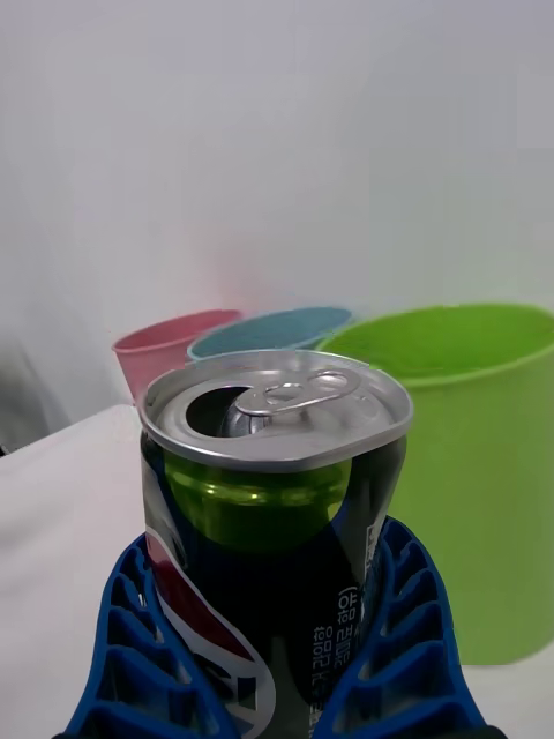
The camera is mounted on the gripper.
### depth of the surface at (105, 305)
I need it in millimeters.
around 904 mm

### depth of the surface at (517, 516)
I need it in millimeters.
around 277 mm

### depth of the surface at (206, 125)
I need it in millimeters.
around 527 mm

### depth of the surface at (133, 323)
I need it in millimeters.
around 847 mm

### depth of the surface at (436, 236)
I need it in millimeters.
around 384 mm

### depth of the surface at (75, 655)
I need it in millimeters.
around 404 mm

